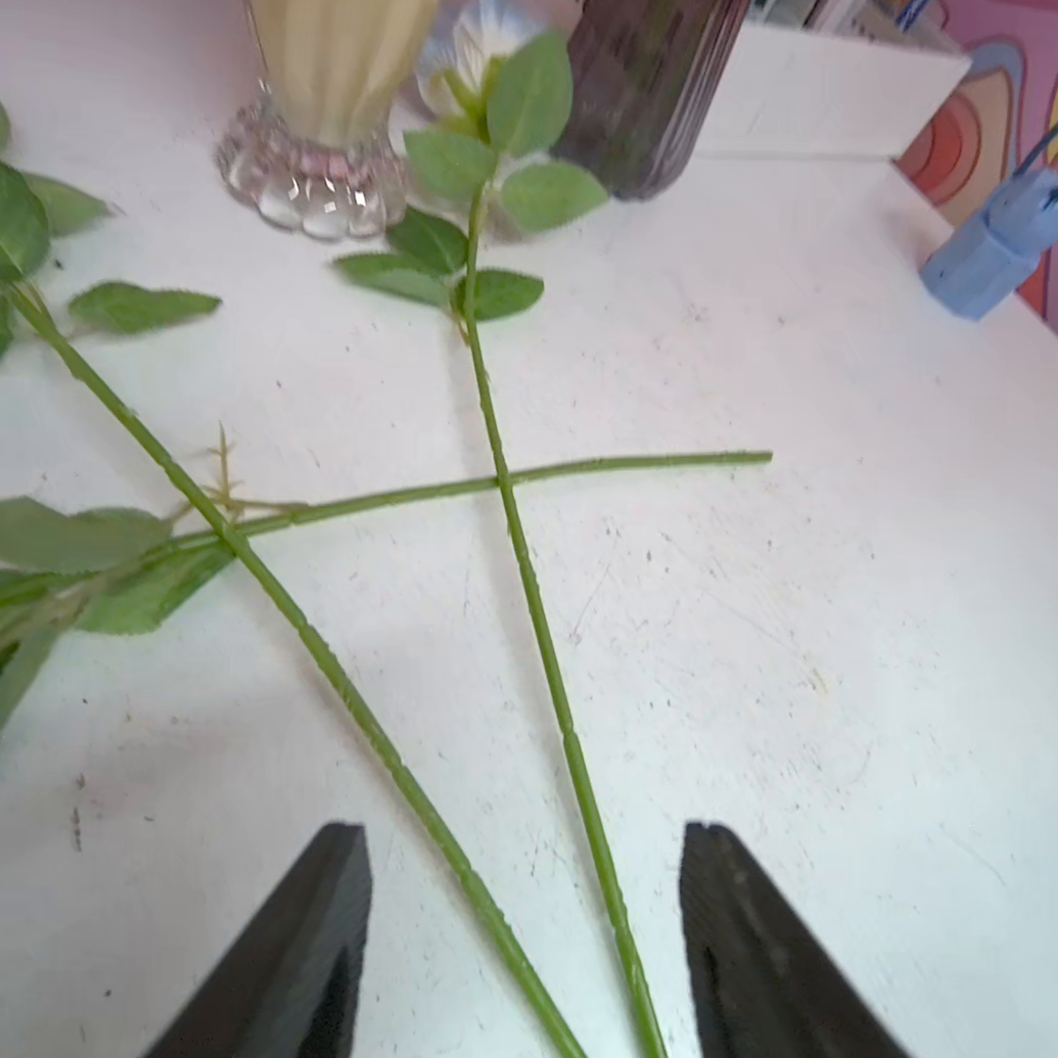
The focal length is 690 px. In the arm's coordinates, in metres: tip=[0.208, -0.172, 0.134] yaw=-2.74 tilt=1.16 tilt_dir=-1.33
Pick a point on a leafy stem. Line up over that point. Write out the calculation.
Leafy stem: at (29, 300)
Spot straight below the gripper: (364, 954)
Error right in the picture ~ -0.147 m
Error up in the picture ~ 0.180 m
Picture right, in the arm's axes = (cos(yaw), sin(yaw)) = (cos(-2.74), sin(-2.74)) = (-0.920, -0.391)
Picture up, in the arm's axes = (-sin(yaw), cos(yaw)) = (0.391, -0.920)
Move = error right * picture right + error up * picture up = -0.147 * (-0.920, -0.391) + 0.180 * (0.391, -0.920) = (0.206, -0.108) m
Goal = tip + move = (0.208, -0.172) + (0.206, -0.108) = (0.414, -0.280) m
Length of the move = sqrt(0.206**2 + (-0.108)**2) = 0.233 m
Lined up already (within 0.02 m)? 0.233 >= 0.02, so no
